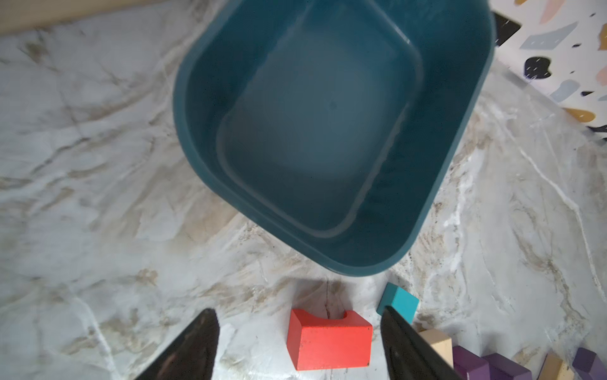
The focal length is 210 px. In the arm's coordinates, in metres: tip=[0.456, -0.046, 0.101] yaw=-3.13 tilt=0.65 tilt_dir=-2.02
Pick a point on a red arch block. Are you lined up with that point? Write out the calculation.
Red arch block: at (332, 341)
Spot straight below the gripper: (269, 273)
Gap right in the image ≈ 0.040 m
Gap up in the image ≈ -0.043 m
Image right, in the arm's axes = (cos(yaw), sin(yaw)) = (cos(-3.13), sin(-3.13)) = (-1.000, -0.012)
Image up, in the arm's axes = (-sin(yaw), cos(yaw)) = (0.012, -1.000)
Move = gap right × image right + gap up × image up = 0.040 × (-1.000, -0.012) + (-0.043) × (0.012, -1.000) = (-0.041, 0.043) m
Target = tip + move = (0.456, -0.046) + (-0.041, 0.043) = (0.415, -0.003) m
Length of the move = √((-0.041)² + 0.043²) = 0.059 m
Lined up (within 0.02 m)? 0.059 ≥ 0.02, so no
